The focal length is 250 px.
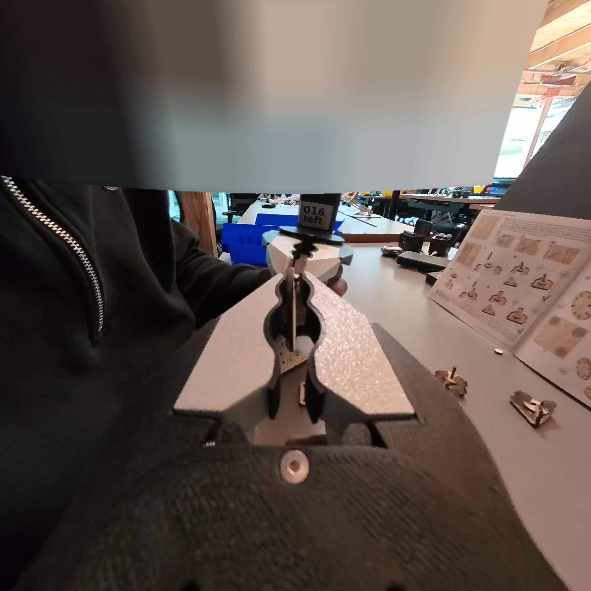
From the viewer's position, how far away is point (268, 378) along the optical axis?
72 millimetres

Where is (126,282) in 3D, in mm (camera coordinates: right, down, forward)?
(-157, -12, 230)

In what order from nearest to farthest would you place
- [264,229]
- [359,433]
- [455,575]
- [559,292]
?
[455,575]
[359,433]
[559,292]
[264,229]

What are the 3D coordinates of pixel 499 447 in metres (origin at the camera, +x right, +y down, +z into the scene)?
(0.168, 0.125, 0.204)

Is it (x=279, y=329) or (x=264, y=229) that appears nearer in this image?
(x=279, y=329)

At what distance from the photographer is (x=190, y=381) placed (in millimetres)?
71

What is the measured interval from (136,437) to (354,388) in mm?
55

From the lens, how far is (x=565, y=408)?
0.24 meters

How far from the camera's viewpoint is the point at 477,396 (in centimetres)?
25.3

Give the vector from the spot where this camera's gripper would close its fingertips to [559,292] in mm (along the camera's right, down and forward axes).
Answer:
(304, 11, 133)

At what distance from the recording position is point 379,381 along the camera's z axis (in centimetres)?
7.2

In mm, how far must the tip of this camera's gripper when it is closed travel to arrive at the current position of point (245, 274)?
229

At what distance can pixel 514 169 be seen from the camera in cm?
472.8

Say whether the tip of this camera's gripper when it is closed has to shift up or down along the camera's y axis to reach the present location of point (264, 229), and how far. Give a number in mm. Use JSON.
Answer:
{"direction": "up", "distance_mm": 140}

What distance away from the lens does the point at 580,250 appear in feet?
0.91

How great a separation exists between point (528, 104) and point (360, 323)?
25.191 ft

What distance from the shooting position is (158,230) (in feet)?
0.95

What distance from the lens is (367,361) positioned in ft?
0.26

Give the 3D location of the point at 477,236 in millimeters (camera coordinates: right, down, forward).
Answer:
(301, -98, 409)

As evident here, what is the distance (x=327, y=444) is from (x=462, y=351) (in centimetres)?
22.8

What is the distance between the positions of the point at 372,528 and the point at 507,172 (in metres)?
6.69

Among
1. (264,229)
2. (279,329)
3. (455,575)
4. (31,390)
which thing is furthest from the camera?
(264,229)

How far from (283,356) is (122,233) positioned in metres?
0.21

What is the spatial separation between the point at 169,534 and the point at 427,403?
0.06 meters

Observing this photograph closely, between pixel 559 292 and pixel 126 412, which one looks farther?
pixel 559 292

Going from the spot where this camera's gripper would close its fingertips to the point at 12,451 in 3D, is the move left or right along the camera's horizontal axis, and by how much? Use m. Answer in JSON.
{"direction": "left", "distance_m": 0.140}
